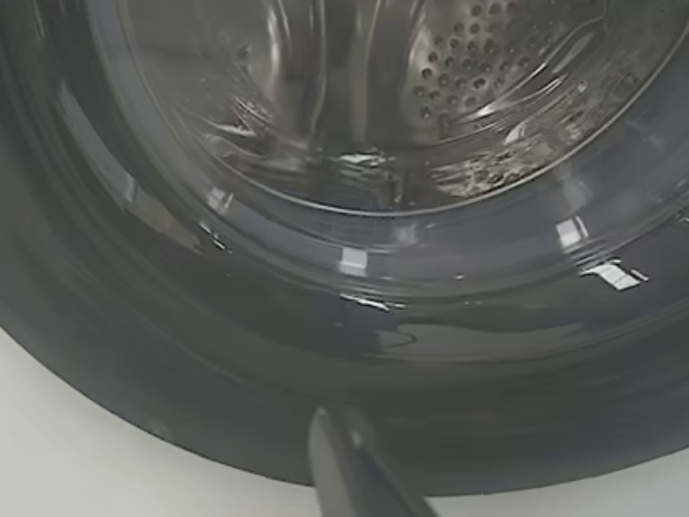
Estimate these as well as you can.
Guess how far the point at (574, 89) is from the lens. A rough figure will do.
44 cm, roughly.

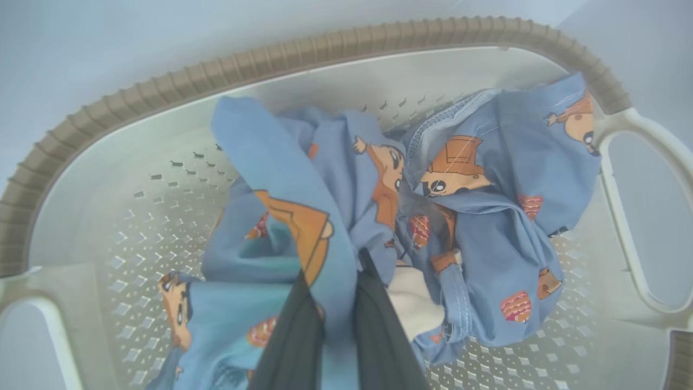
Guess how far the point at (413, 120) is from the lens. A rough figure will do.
18 cm, roughly.

